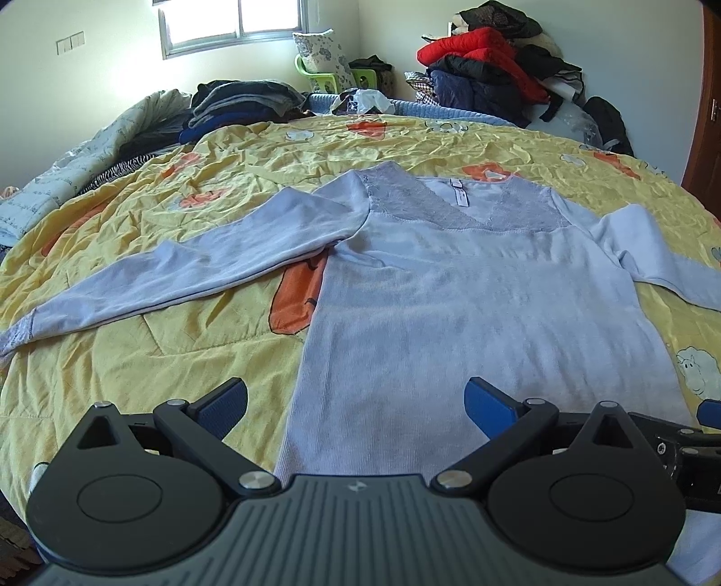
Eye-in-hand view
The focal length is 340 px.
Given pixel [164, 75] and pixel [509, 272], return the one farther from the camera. Pixel [164, 75].
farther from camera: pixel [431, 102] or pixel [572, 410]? Pixel [431, 102].
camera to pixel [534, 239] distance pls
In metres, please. About 0.310 meters.
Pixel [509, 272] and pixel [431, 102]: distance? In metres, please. About 1.582 meters.
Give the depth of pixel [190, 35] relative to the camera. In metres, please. About 1.437 meters.
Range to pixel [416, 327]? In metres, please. About 0.230 meters.
